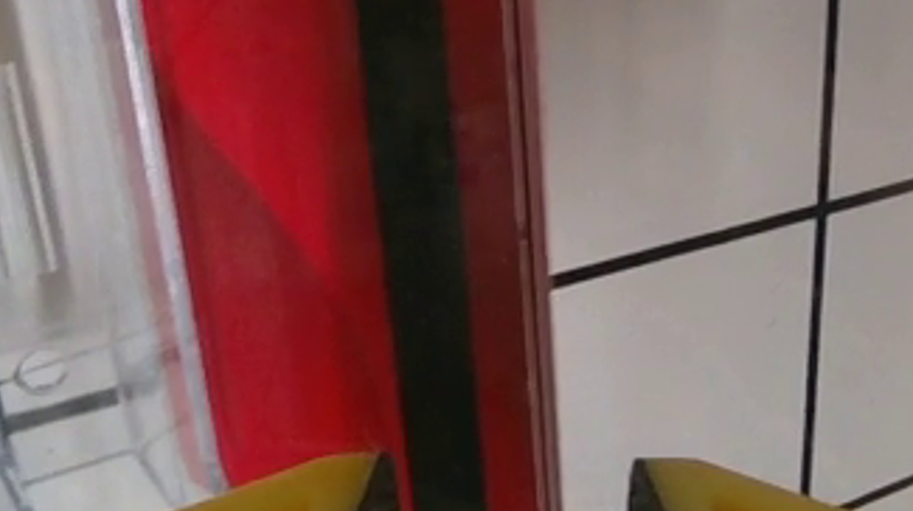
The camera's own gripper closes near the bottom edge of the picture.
the red credit card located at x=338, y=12 approach depth from the gripper tips = 3.6 centimetres
wrist-cam vertical offset from the gripper axis to the red credit card = Up: 3.1 centimetres
the red credit card left/right of gripper = Left
